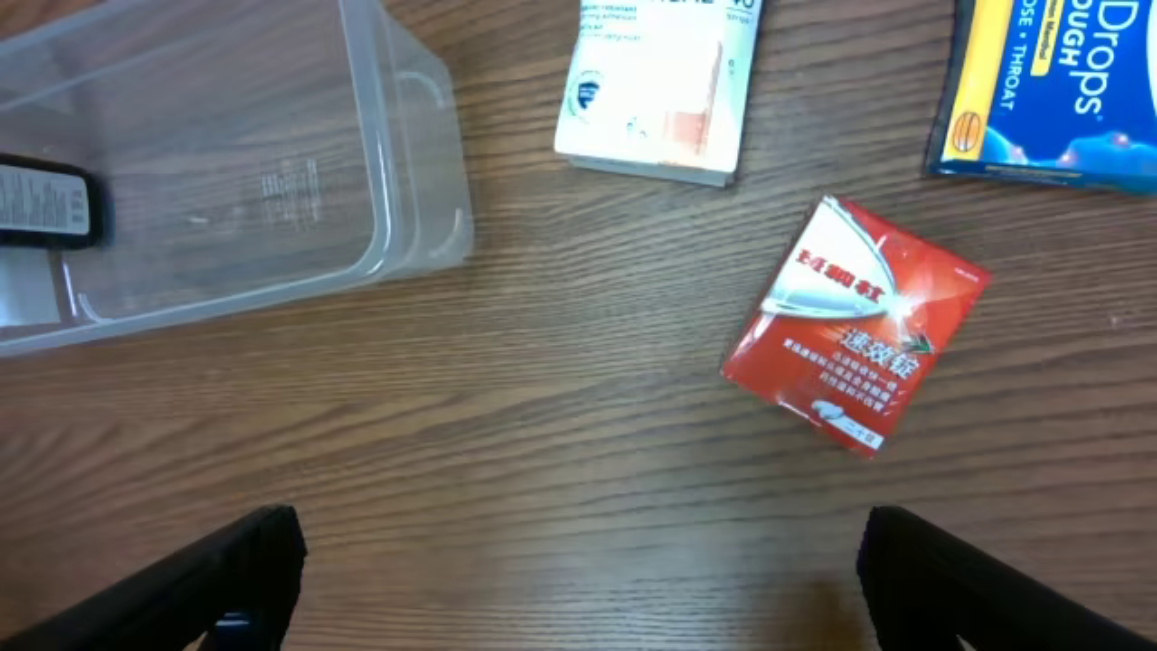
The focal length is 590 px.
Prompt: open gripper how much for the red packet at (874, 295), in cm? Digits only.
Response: 7.0

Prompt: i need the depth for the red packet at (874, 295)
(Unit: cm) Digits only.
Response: 23.4

